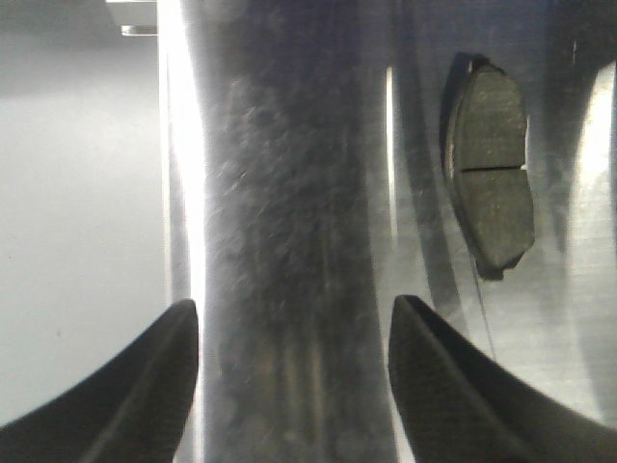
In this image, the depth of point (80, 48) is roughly 96.4 cm.
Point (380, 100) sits 25.3 cm from the camera.
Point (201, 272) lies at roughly 23.8 cm from the camera.
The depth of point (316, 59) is 25.7 cm.
